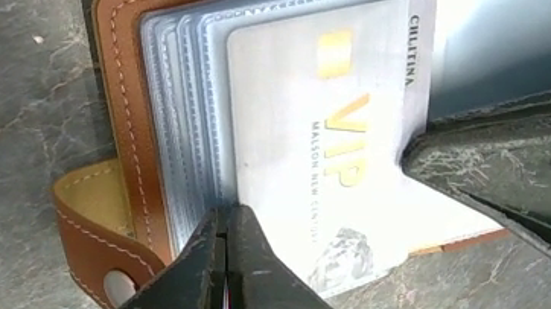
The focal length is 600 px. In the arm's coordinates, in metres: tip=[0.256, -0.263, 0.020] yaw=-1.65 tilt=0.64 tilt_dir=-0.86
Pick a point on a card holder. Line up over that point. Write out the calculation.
Card holder: pixel (111, 233)
Where the gripper would land: (204, 200)
Gap right in the image ≈ -0.031 m
Gap up in the image ≈ 0.012 m (measured in the arm's xy plane; from this camera angle, the point appears below the landing spot)
Image right, in the arm's axes = (cos(yaw), sin(yaw)) = (cos(-1.65), sin(-1.65)) = (-0.079, -0.997)
Image up, in the arm's axes = (-sin(yaw), cos(yaw)) = (0.997, -0.079)
Move = gap right · image right + gap up · image up = -0.031 · (-0.079, -0.997) + 0.012 · (0.997, -0.079) = (0.014, 0.030) m
Goal = tip + move = (0.256, -0.263) + (0.014, 0.030) = (0.270, -0.233) m
Length of the move = √(0.014² + 0.030²) = 0.033 m
Lined up to begin with (within 0.02 m)? 0.033 ≥ 0.02, so no
